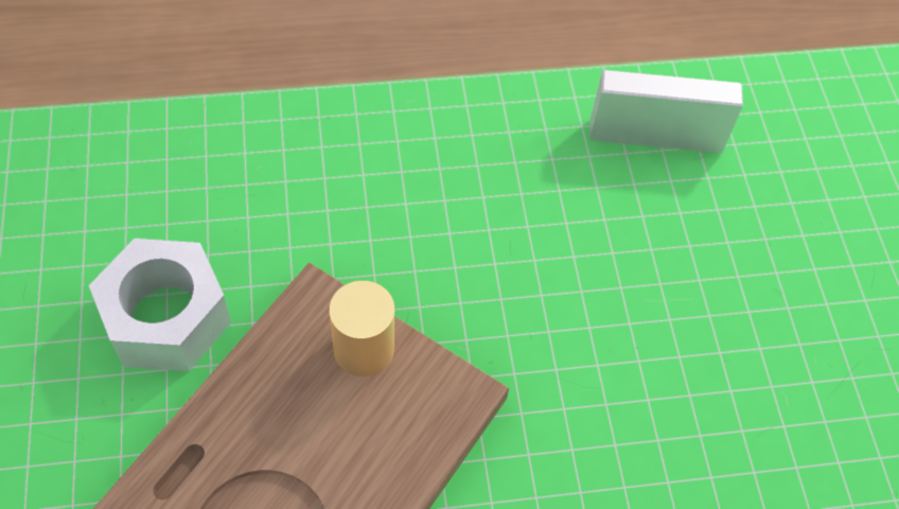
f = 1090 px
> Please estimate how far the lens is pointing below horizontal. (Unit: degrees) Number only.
59
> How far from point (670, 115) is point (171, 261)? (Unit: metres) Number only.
0.188
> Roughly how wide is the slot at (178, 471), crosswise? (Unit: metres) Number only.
0.006
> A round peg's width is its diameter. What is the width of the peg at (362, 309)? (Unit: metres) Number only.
0.020
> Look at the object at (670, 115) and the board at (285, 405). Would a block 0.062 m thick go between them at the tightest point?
yes
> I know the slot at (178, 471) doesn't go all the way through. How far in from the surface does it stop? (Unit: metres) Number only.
0.005
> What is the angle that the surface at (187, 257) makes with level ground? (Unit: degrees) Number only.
0
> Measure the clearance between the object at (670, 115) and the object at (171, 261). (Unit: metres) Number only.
0.153
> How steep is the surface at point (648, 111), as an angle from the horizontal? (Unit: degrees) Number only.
90
